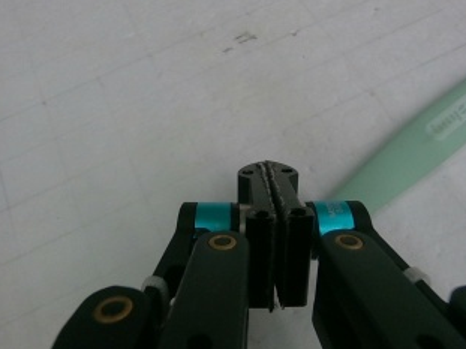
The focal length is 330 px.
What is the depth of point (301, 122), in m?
0.12
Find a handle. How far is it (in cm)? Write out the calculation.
Position in the image: (430, 140)
Opposite edges: (411, 120), (444, 159)
Apparent size = sqrt((444 - 411)^2 + (159 - 120)^2) = 51 px
Physical size ≈ 1.8 cm
Depth = focal length * physical size / apparent size = 330 * 1.8 / 51 = 11.6 cm
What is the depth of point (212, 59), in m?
0.14
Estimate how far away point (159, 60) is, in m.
0.14
